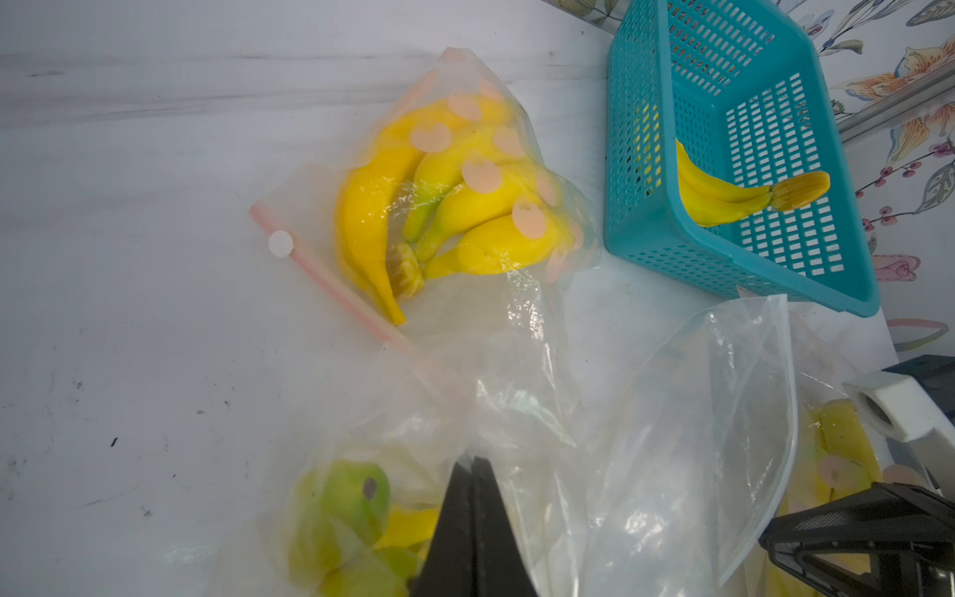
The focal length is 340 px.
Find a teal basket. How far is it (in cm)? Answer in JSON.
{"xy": [714, 79], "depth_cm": 45.3}
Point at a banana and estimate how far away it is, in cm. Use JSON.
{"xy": [423, 131], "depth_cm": 20.2}
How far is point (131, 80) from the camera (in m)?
0.22
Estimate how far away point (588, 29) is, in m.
0.43
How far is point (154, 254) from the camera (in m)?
0.20
